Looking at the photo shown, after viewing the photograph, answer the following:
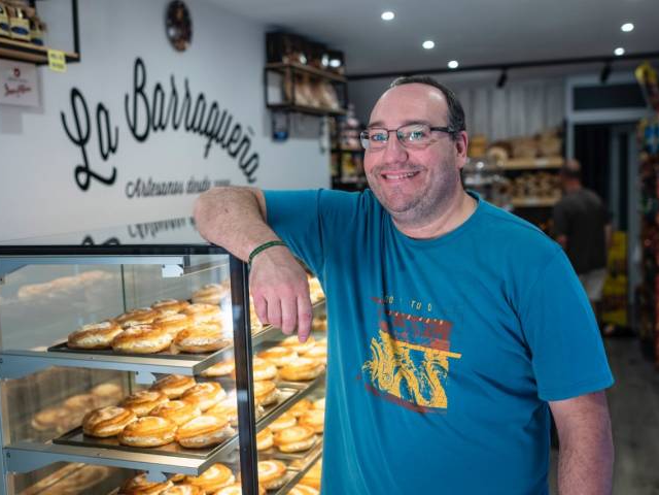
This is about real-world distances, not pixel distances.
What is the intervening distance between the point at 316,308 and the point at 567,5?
3237 millimetres

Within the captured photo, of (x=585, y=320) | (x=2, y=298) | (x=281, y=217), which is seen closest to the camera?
(x=585, y=320)

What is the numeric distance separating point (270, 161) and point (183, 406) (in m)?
3.40

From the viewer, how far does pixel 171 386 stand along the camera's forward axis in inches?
91.2

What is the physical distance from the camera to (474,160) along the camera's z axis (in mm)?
8012

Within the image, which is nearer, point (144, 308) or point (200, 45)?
point (144, 308)

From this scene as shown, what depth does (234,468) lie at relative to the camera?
2027mm

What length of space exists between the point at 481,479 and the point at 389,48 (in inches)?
214

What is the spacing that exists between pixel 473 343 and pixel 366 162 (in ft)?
1.62

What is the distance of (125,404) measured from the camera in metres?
2.28

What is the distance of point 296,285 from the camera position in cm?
132

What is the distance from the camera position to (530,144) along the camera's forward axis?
8649mm

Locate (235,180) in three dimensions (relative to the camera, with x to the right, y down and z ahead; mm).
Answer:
(-680, -479, 4853)

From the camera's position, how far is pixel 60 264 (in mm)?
2078

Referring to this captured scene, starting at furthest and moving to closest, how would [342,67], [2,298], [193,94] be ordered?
[342,67], [193,94], [2,298]

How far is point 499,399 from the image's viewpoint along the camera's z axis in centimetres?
147

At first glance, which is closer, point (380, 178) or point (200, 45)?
point (380, 178)

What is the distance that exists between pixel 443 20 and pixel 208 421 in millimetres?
4070

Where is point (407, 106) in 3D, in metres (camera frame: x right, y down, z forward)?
(0.18, -0.32, 1.53)

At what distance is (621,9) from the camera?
498cm

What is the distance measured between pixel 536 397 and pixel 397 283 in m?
0.40

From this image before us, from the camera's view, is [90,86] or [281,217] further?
[90,86]

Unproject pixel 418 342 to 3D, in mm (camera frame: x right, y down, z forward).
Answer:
(200, 214, 1517)
